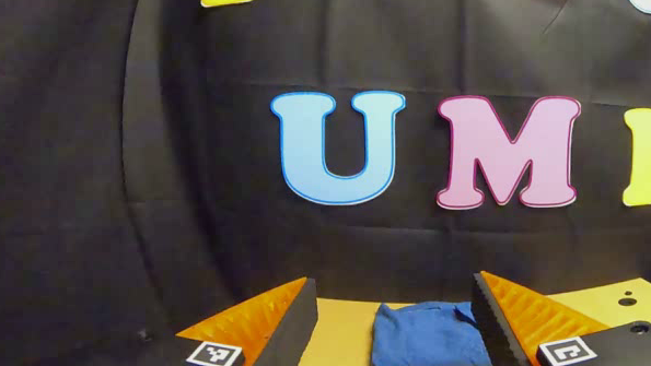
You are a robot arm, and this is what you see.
How far back from the lens is the blue garment @ (429, 338)?

approx. 63.5 centimetres

Report the depth value at pixel (303, 204).

approx. 89.4 centimetres

between pixel (332, 184) and pixel (503, 169) which is further from camera

pixel (332, 184)

Need to know if pixel (580, 138) is further from the camera than pixel (115, 21).

no

Estimate the camera's range to pixel (525, 204).

approx. 73.3 centimetres

Please compute the straight-line distance between pixel (503, 169) and pixel (303, 204).

approx. 50.1 centimetres

What's the depth of pixel (586, 160) in this frame?

approx. 66.0 centimetres

